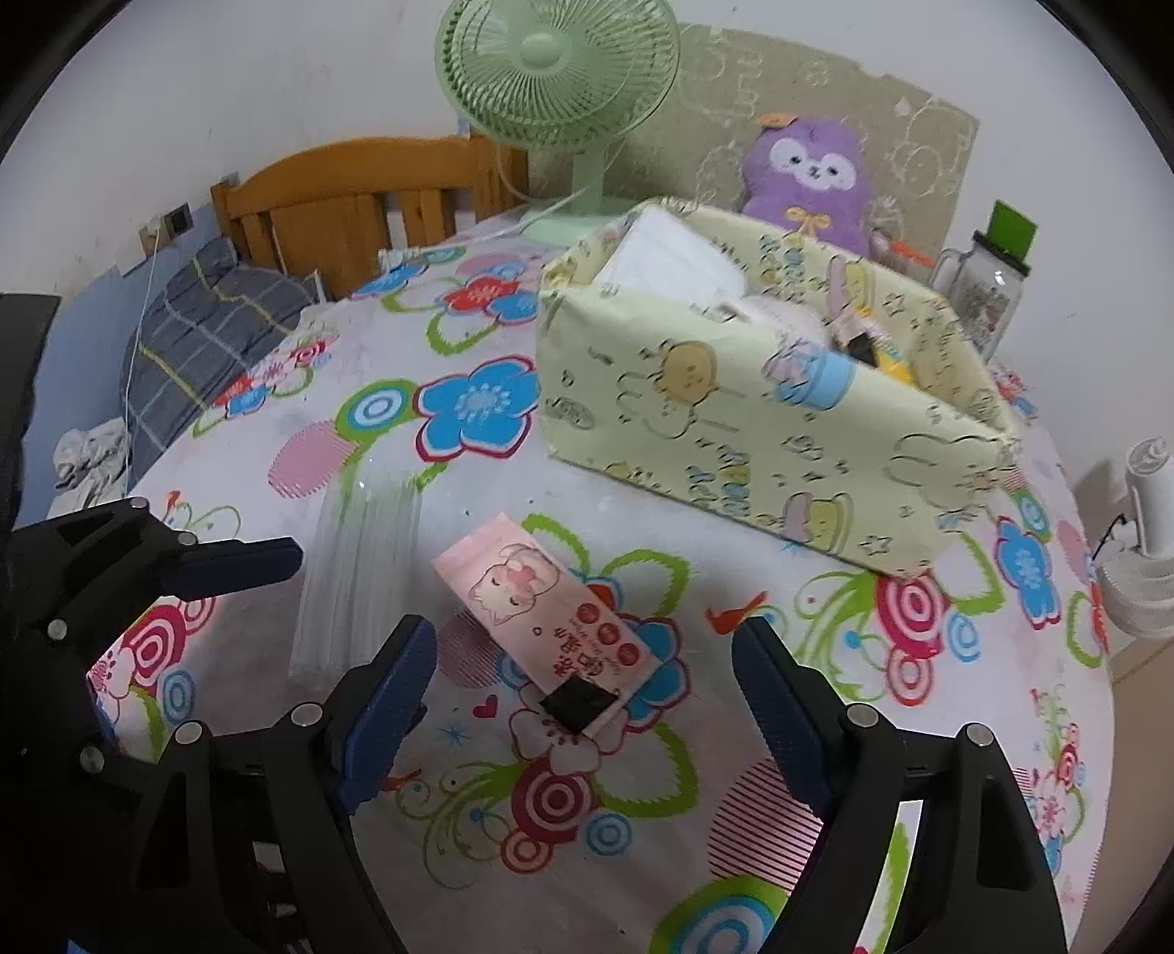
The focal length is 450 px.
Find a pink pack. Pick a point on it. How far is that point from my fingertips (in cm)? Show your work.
Where the fingertips would meet: pixel (587, 627), depth ≈ 12.9 cm
Pink pack: pixel (547, 610), depth ≈ 16.7 cm
Forward = object depth − fingertip depth = 16.7 − 12.9 = 3.8 cm
Right of the fingertips ≈ -1.5 cm
Down from the fingertips ≈ 0.4 cm
Total distance = √(forward² + right² + down²) = √(3.8² + (-1.5)² + 0.4²) = 4.1 cm
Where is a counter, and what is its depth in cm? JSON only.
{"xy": [660, 808], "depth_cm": 12.9}
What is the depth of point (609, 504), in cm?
21.0
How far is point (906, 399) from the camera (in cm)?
11.8
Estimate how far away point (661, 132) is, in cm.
41.9
